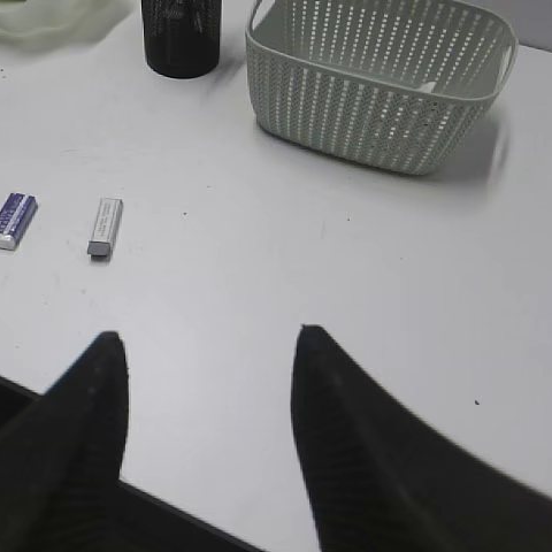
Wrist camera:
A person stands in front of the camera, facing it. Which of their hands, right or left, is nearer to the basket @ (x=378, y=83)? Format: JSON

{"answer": "left"}

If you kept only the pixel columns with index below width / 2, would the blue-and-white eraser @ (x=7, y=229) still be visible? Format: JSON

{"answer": "yes"}

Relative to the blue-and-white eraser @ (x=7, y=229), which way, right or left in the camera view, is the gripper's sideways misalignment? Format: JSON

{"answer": "right"}

